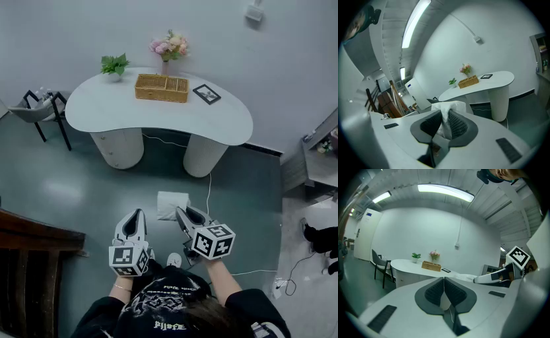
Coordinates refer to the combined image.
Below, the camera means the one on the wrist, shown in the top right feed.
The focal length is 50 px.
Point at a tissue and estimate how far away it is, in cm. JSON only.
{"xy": [446, 116], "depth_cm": 9.7}
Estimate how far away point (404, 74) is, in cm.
214.5
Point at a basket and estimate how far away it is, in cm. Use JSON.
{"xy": [468, 81], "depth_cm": 72.1}
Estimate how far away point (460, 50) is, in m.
0.851
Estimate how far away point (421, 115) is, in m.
0.072
